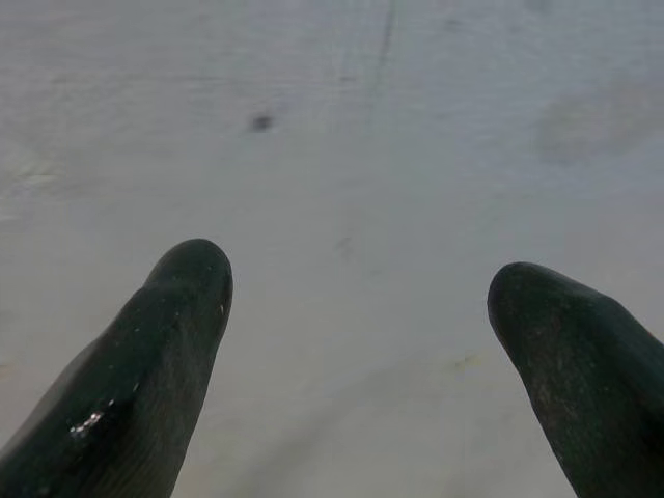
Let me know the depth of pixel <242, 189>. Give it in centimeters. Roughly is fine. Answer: About 20 cm.
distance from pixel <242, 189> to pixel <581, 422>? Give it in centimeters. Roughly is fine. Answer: About 17 cm.
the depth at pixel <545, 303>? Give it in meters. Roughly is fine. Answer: About 0.08 m.
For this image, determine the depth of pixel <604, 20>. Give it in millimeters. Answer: About 180 mm.
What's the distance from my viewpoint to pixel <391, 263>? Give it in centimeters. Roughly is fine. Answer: About 24 cm.
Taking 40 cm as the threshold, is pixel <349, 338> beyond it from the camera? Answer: No.
